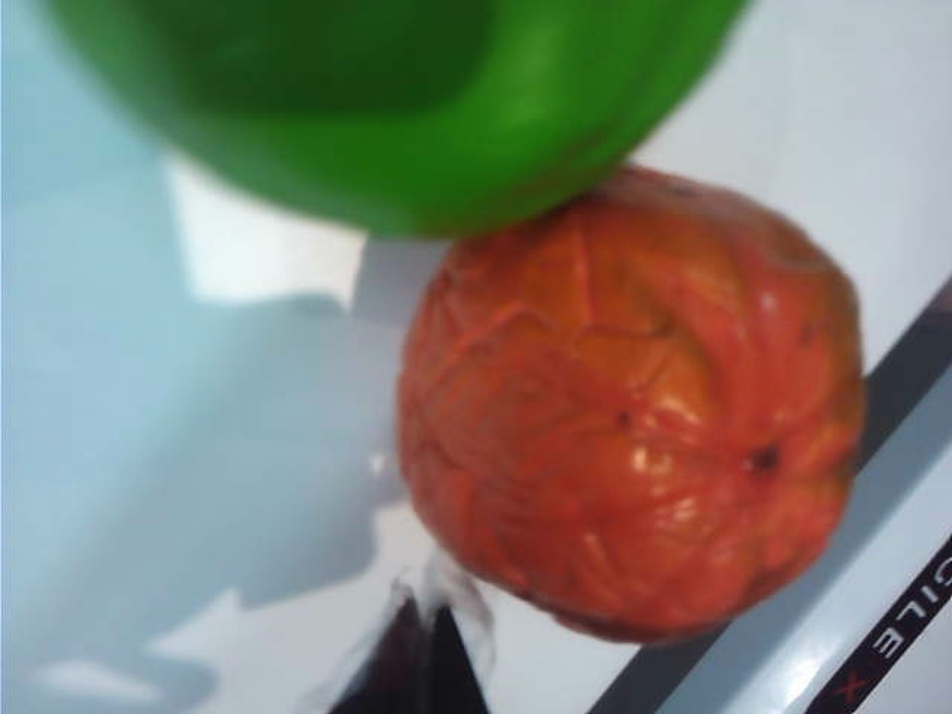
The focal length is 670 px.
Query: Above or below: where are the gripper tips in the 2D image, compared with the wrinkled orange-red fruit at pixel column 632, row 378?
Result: below
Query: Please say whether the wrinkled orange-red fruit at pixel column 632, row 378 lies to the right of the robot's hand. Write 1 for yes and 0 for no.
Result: 1
